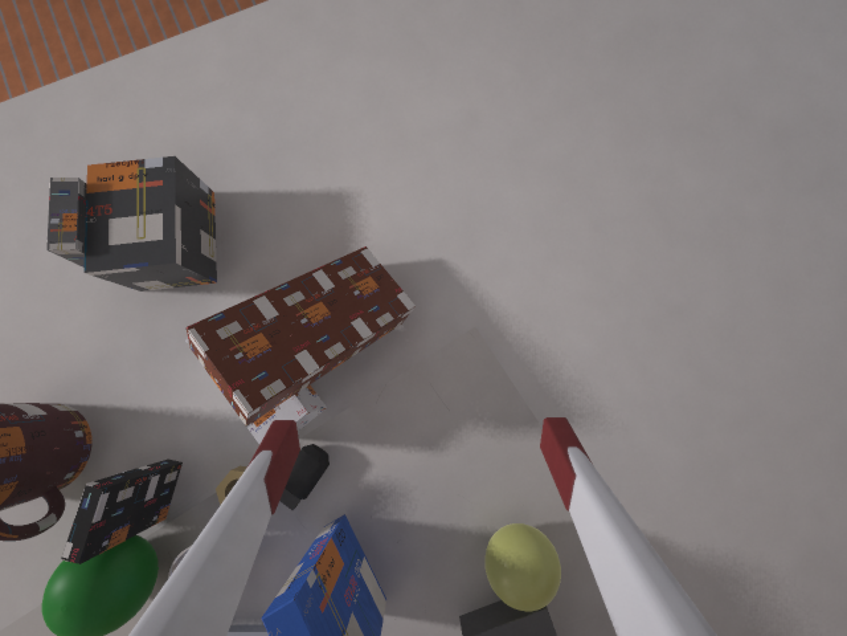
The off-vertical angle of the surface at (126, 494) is 0 deg.
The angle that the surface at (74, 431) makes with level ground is 86 deg.
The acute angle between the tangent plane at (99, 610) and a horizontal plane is 37 deg.
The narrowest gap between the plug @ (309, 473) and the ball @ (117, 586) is 10cm.
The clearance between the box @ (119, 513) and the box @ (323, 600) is 13cm.
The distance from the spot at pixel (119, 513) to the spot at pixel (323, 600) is 17cm.
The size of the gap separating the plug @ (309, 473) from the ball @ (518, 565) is 14cm.
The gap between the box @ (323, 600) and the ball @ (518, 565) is 8cm.
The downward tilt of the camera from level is 80 deg.
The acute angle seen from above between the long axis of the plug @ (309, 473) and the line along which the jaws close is 55 deg.
